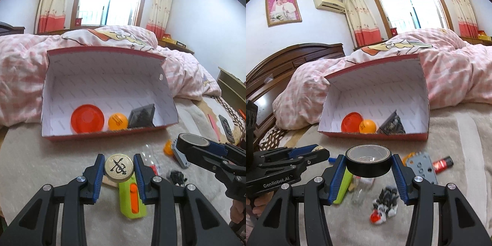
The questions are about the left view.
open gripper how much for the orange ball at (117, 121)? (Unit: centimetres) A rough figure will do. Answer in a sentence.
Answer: The breadth of the orange ball at (117, 121) is about 4 cm.
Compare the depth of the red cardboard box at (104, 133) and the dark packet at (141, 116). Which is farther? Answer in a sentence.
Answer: Ranking the red cardboard box at (104, 133) and the dark packet at (141, 116) by depth, the farther comes out as the dark packet.
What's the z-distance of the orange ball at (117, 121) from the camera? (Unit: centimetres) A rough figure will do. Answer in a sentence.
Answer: The camera is separated from the orange ball at (117, 121) by 21 cm.
